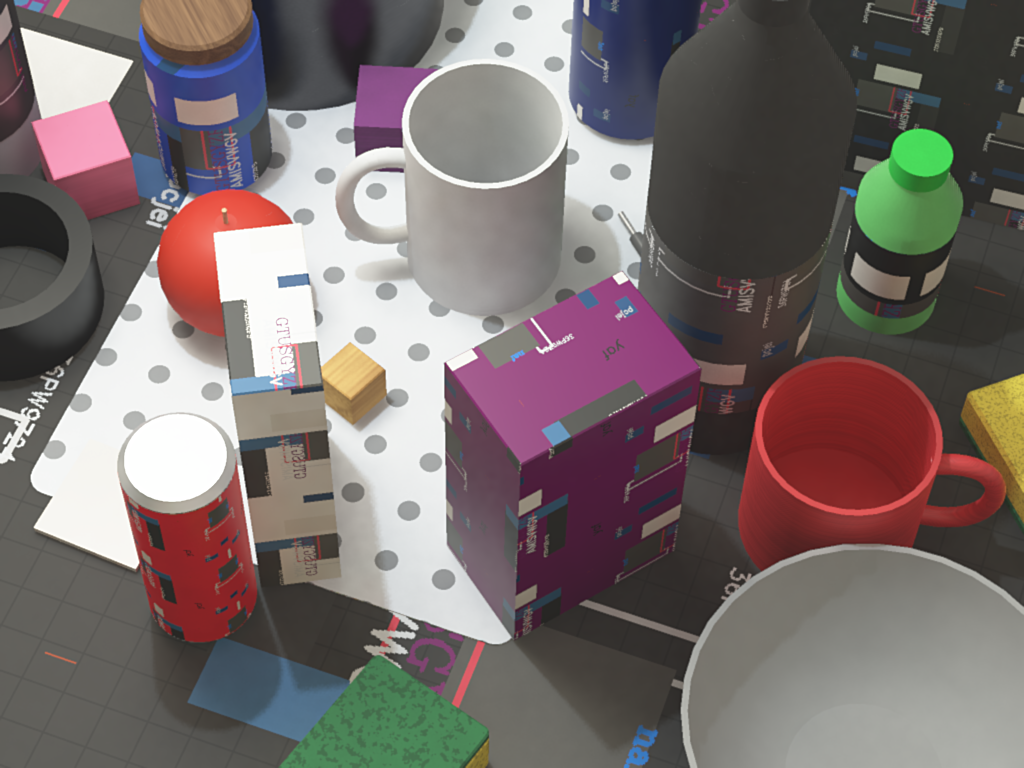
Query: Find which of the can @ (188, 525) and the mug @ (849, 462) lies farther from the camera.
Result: The mug
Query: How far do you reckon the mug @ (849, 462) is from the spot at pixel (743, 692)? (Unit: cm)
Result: About 15.4 cm
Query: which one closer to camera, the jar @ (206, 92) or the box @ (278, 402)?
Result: The box
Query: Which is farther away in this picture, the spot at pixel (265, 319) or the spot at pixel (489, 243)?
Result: The spot at pixel (489, 243)
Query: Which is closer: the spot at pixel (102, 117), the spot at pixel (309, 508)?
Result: The spot at pixel (309, 508)
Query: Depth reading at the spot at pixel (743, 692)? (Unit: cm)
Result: About 110.7 cm
